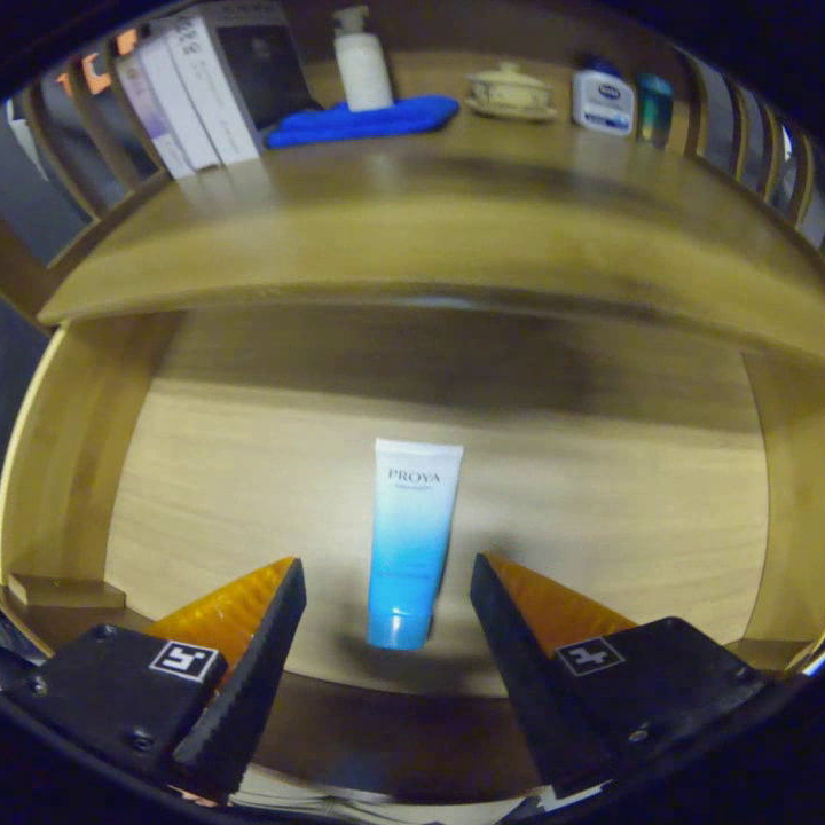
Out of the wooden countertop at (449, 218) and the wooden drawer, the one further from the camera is the wooden drawer.
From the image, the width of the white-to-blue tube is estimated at 3.9 centimetres.
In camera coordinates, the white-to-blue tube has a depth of 18.0 centimetres.
